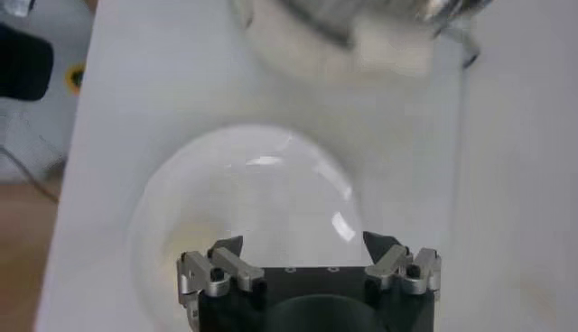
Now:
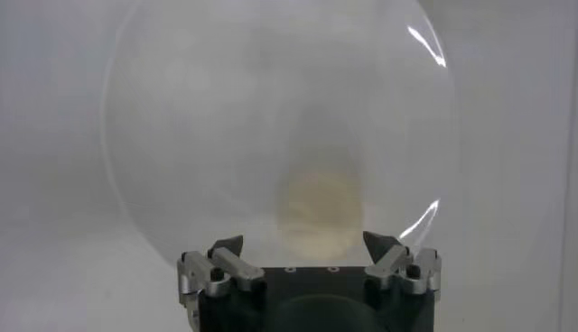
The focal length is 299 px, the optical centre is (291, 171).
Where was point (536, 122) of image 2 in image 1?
[422, 240]
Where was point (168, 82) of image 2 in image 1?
[171, 210]
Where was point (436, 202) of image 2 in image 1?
hidden
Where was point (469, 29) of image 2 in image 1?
[376, 177]
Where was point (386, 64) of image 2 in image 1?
[315, 202]
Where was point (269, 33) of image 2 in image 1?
[239, 180]
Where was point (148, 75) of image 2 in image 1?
[159, 206]
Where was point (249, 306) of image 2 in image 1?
on the gripper
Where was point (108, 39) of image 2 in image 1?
[137, 180]
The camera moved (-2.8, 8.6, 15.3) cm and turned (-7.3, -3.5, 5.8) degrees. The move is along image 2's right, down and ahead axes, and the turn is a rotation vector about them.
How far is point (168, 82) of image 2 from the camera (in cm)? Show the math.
In image 1: (171, 210)
Lens distortion: small
Corrected for the turn = (171, 210) rotated by (7.3, 3.5, -5.8) degrees = (195, 182)
Parallax in y = 182 − 82 = 100 px
Pixels from centre = 182 − 171 = 11 px
Depth = (focal length × move down − pixels from centre × move ahead) / parallax = (299 × 8.6 − 11 × 15.3) / 100 = (2571.4 − 168.3) / 100 = 2403.1 / 100 = 24.0 cm
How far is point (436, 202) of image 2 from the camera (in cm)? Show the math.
In image 1: hidden, so can't triangulate
Depth ≈ 31.3 cm
